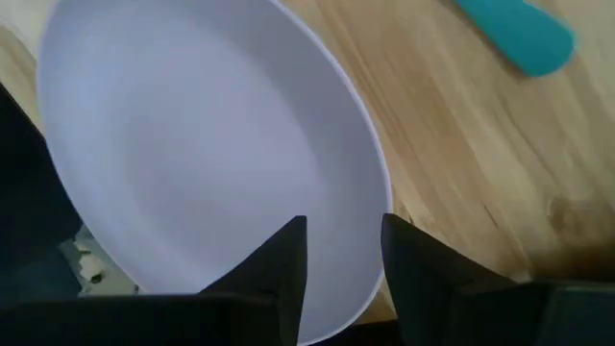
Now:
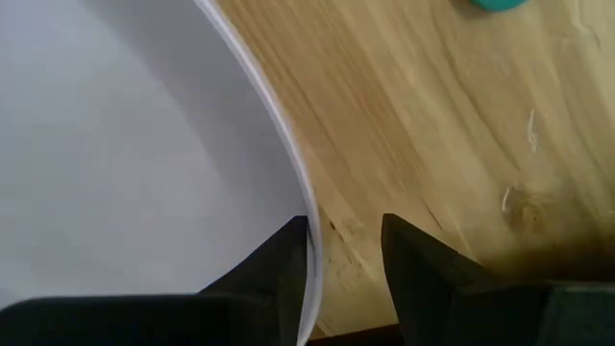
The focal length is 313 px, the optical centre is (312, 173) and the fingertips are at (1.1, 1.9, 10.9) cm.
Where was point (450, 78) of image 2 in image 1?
[504, 117]
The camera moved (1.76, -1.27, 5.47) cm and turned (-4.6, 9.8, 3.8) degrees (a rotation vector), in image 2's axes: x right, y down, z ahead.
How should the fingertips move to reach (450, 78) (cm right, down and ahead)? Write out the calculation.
Same point in image 1: (504, 117)
Lens distortion: small, but the point shifts too little to triangulate reliably
Depth: about 9.3 cm
Right of the camera = (x - centre x) * depth / focal length = (450 - 312) * 9.3 / 313 = 4.1 cm
Down from the camera = (y - centre y) * depth / focal length = (78 - 173) * 9.3 / 313 = -2.8 cm
From the fingertips = (right, down, depth) - fingertips = (4.1, -2.8, 9.3) - (1.1, 1.9, 10.9) = (3.0, -4.7, -1.6) cm
Between the fingers? no
